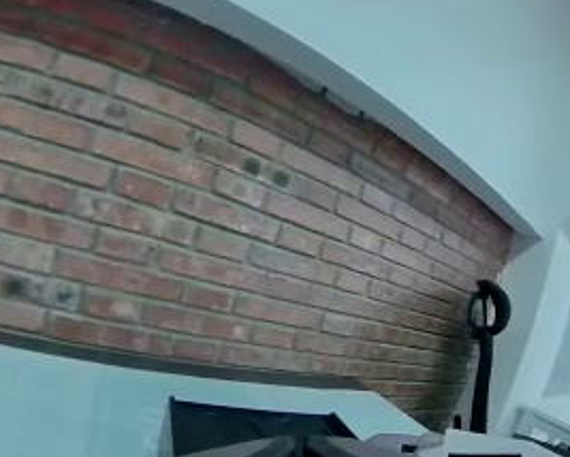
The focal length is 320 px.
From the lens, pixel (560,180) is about 1046 mm away.
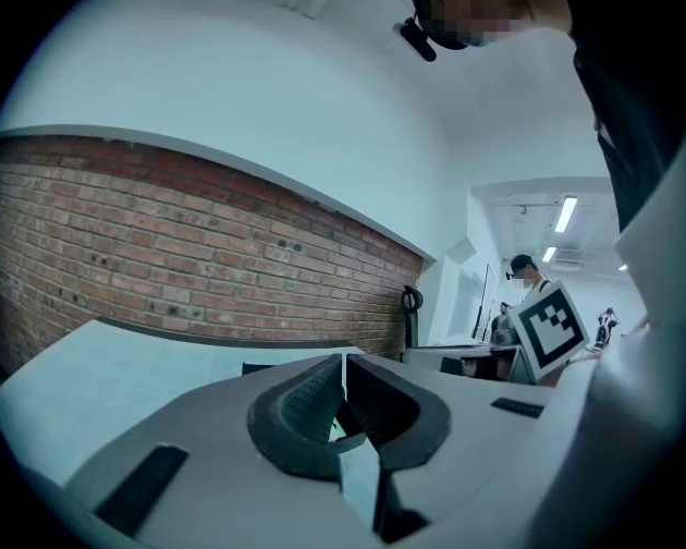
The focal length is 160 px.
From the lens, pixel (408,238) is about 954 mm away.
